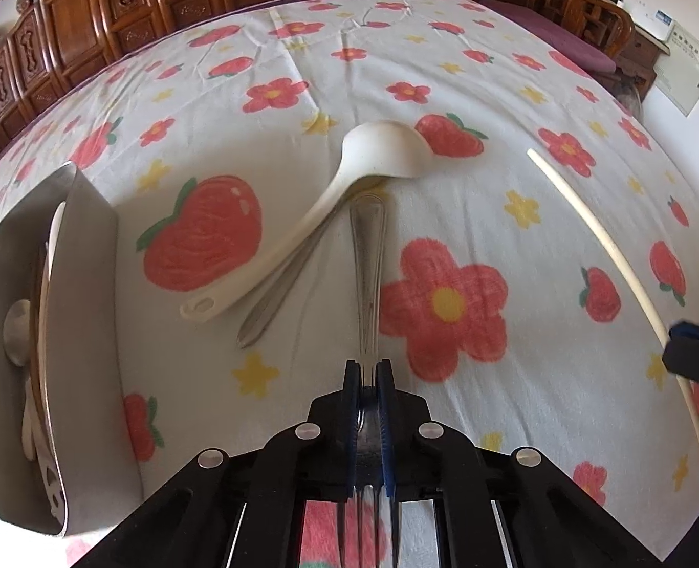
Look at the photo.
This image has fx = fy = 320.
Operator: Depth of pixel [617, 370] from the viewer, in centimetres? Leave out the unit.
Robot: 12.1
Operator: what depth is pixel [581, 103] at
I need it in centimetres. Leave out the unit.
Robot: 23.1
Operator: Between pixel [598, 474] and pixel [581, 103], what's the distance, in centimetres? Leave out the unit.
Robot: 35.0
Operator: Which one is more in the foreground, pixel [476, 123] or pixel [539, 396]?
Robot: pixel [539, 396]
